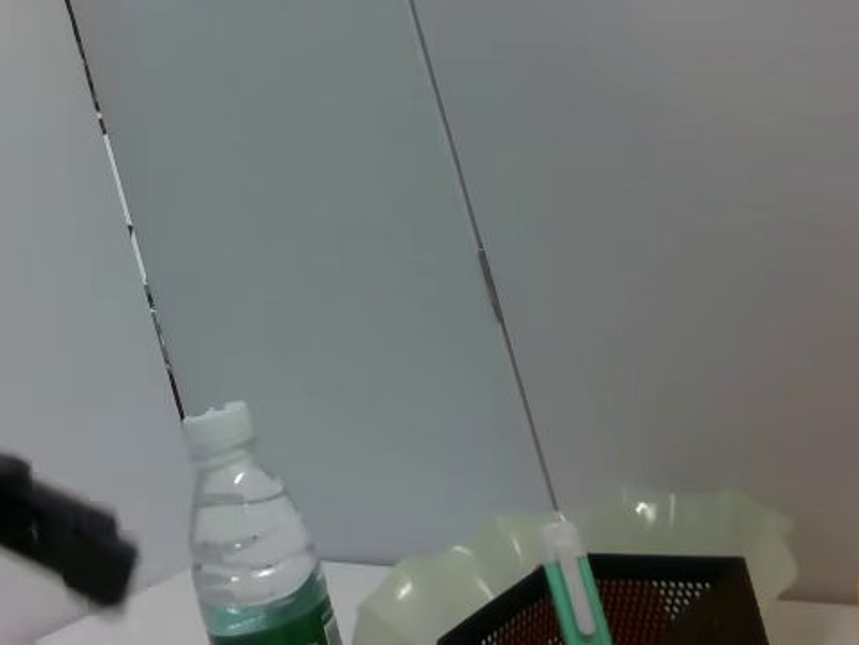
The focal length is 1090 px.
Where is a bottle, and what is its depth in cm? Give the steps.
Location: (258, 555)
Endpoints: (191, 549), (300, 519)
Apparent size = sqrt((300 - 191)^2 + (549 - 519)^2) = 113 px
Physical size: about 5.4 cm
Distance = focal length * physical size / apparent size = 1090 * 5.4 / 113 = 52.1 cm
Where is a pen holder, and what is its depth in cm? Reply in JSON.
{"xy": [636, 600], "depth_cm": 36.9}
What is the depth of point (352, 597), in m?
0.768
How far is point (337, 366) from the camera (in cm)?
82.3
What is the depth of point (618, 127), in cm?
60.2
